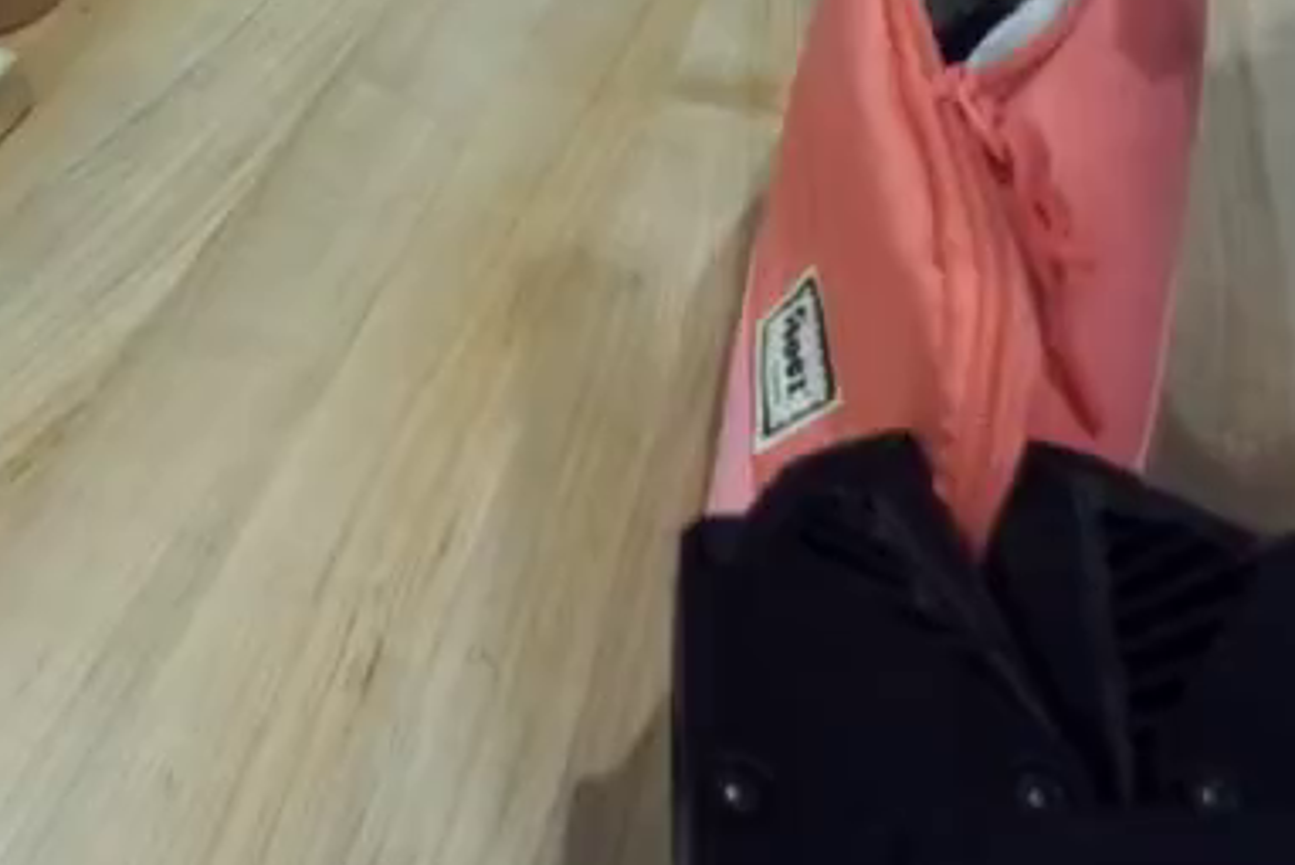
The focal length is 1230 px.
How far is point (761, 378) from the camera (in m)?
0.24
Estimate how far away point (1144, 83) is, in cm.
24.1
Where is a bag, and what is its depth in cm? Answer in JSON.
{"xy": [967, 191], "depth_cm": 21.2}
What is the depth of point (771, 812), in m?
0.10
